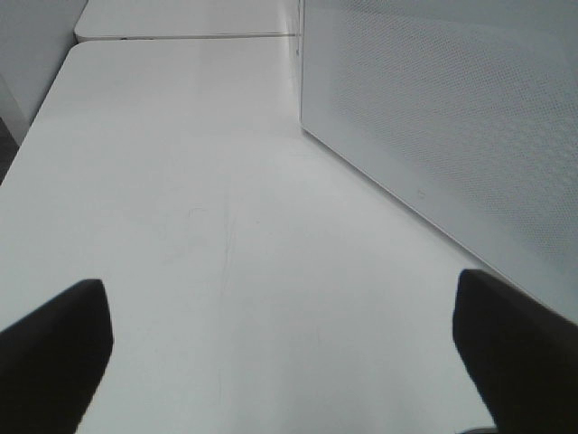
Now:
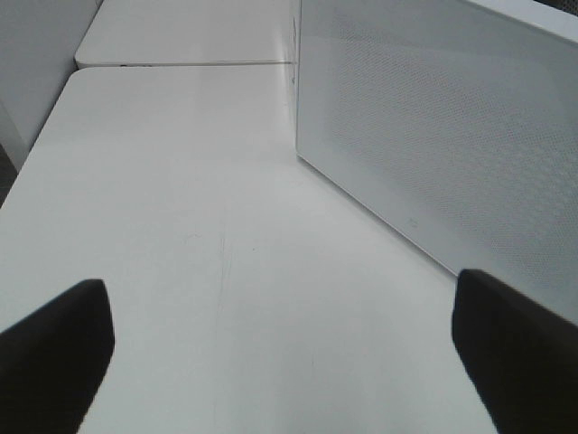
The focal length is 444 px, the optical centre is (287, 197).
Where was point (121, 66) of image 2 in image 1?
[121, 39]
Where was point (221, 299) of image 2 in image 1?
[227, 272]
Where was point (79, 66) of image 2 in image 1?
[79, 39]
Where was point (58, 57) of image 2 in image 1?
[57, 30]
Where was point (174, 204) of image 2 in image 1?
[178, 178]
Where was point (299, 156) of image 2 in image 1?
[303, 129]
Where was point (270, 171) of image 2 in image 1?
[274, 145]
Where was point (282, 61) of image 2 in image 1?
[286, 33]
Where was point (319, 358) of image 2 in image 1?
[325, 329]
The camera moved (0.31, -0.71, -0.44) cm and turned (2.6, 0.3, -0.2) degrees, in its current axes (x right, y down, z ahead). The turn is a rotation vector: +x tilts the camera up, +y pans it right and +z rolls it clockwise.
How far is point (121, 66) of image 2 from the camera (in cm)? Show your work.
Same point in image 1: (121, 39)
Lens distortion: small
With the camera's turn undone = (121, 39) rotated by (-2.6, -0.3, 0.2) degrees = (121, 61)
Parallax in y = 61 - 66 = -5 px, too small to triangulate
Depth ~ 72.9 cm
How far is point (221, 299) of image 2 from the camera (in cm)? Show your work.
Same point in image 1: (227, 272)
Lens distortion: small
With the camera's turn undone = (227, 272) rotated by (-2.6, -0.3, 0.2) degrees = (224, 293)
Parallax in y = 293 - 299 = -6 px, too small to triangulate
Depth ~ 42.9 cm
